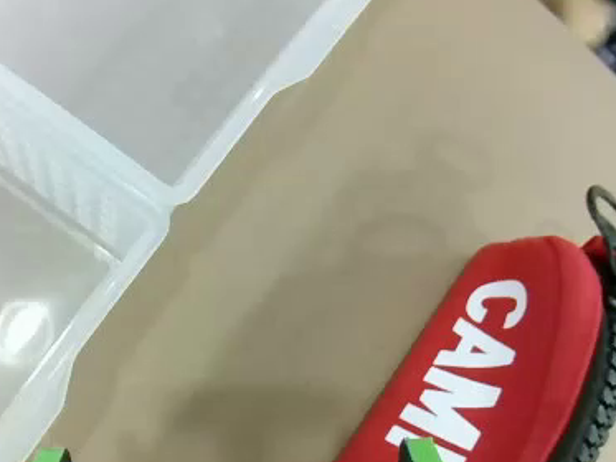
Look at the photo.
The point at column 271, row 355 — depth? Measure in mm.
That's 261 millimetres.
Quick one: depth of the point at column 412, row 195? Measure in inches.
Its depth is about 11.8 inches.
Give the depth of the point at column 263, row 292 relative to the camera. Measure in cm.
Roughly 26.7 centimetres.
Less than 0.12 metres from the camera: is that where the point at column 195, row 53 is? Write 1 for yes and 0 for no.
0
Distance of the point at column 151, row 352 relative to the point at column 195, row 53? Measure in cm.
~14.5 centimetres
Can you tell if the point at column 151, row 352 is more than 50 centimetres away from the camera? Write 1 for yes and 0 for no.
0
